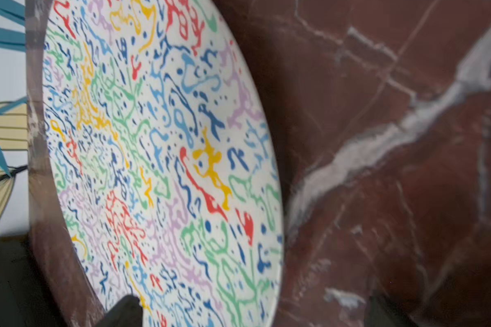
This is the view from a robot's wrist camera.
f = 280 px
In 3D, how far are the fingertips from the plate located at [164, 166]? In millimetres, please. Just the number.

93

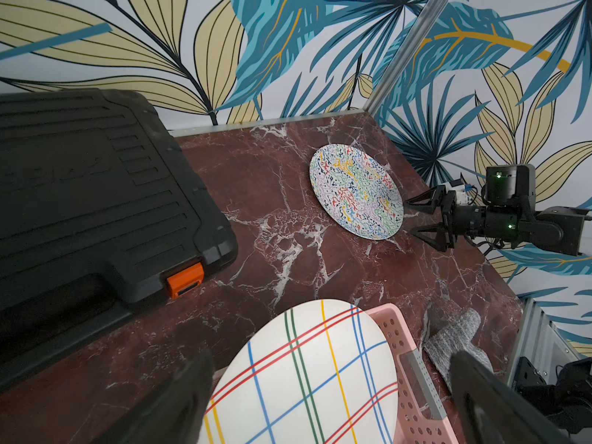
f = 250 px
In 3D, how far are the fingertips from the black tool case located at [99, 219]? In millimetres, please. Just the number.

290

